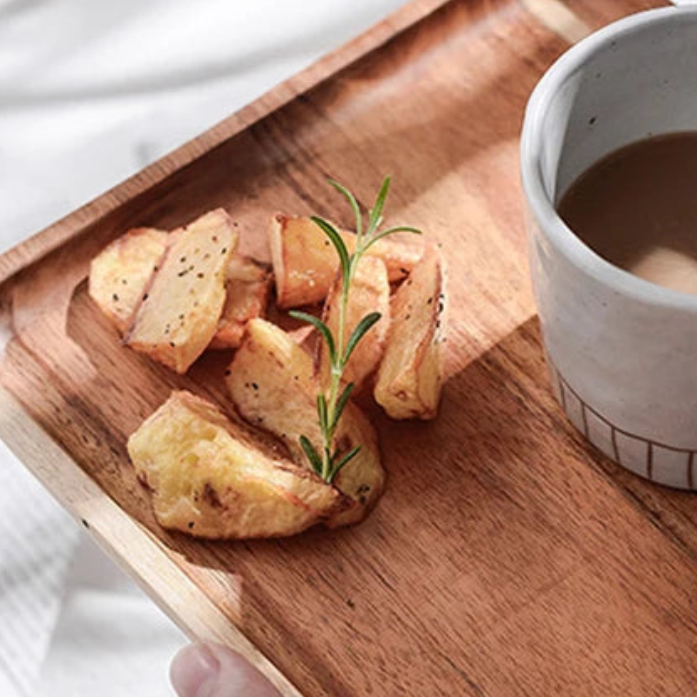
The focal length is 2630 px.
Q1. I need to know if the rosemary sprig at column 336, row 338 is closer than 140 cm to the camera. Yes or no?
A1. Yes

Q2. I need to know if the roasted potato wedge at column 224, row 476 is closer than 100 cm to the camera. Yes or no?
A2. Yes

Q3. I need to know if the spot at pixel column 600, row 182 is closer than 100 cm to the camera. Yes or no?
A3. Yes

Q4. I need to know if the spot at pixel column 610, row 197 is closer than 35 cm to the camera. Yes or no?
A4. No

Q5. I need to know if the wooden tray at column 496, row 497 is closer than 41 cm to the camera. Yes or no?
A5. No

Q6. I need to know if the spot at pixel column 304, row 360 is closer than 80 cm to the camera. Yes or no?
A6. Yes

